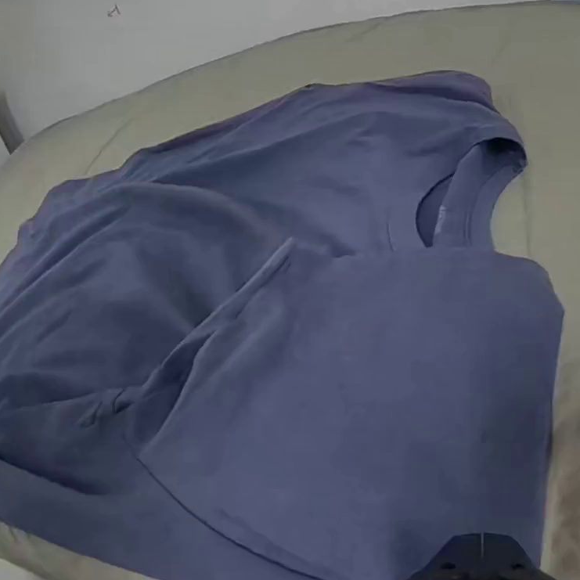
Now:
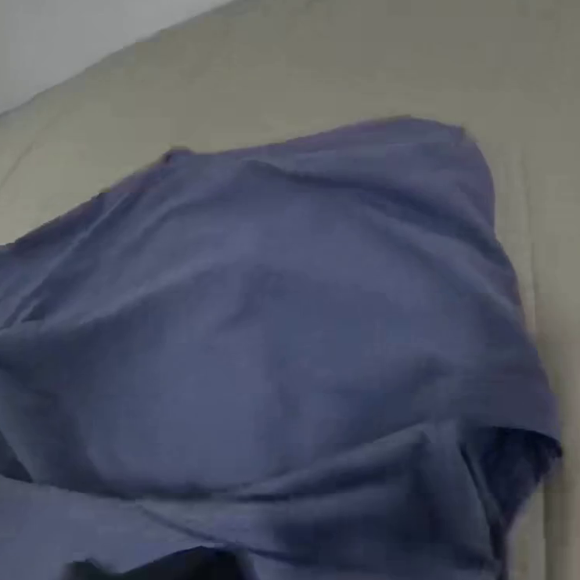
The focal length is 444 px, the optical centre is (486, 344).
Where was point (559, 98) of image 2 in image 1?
[529, 71]
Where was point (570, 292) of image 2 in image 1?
[531, 130]
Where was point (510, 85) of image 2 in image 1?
[500, 68]
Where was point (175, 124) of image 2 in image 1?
[281, 97]
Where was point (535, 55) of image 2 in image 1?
[515, 55]
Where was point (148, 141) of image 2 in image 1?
[261, 105]
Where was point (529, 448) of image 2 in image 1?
[512, 165]
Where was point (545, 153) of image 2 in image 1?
[519, 91]
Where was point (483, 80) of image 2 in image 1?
[483, 67]
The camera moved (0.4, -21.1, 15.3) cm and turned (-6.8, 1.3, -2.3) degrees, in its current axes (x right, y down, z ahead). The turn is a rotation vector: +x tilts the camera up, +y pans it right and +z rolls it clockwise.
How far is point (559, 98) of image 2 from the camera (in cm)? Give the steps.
Match in image 1: (529, 71)
Lens distortion: too large to triangulate
Estimated depth ≈ 29.0 cm
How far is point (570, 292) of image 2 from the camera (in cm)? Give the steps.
Match in image 1: (531, 130)
Lens distortion: too large to triangulate
Estimated depth ≈ 19.5 cm
